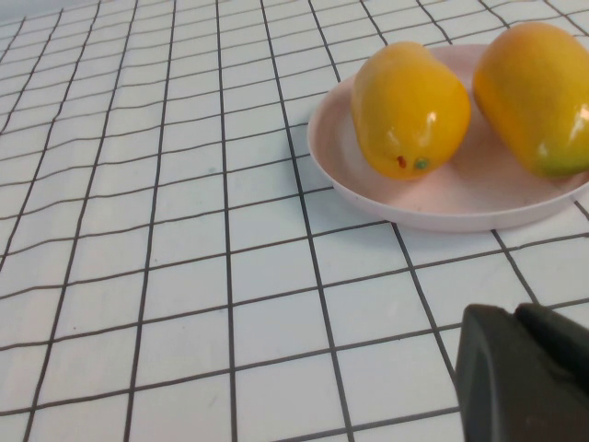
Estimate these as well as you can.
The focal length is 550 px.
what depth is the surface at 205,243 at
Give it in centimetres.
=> 34.9 cm
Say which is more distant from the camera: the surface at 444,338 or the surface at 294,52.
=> the surface at 294,52
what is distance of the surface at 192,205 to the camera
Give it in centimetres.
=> 38.1 cm
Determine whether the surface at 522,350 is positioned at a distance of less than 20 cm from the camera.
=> yep
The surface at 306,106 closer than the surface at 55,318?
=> nope
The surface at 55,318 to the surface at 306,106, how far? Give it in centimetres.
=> 24.3 cm
